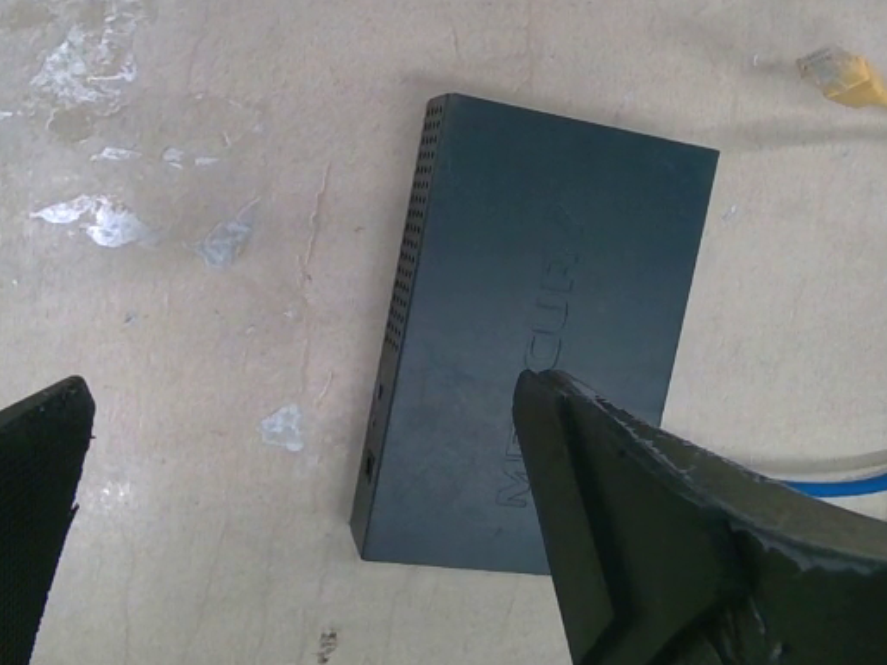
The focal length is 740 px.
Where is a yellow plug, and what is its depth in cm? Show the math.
Position in the image: (836, 69)
Endpoints: (813, 53), (877, 103)
Apparent size = √((877 - 813)² + (103 - 53)²) = 81 px
True size ≈ 3.3 cm
Depth = focal length · true size / apparent size = 740 · 3.3 / 81 = 30.1 cm
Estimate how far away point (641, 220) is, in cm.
25.4
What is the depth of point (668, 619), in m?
0.087
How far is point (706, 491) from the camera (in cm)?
8.7
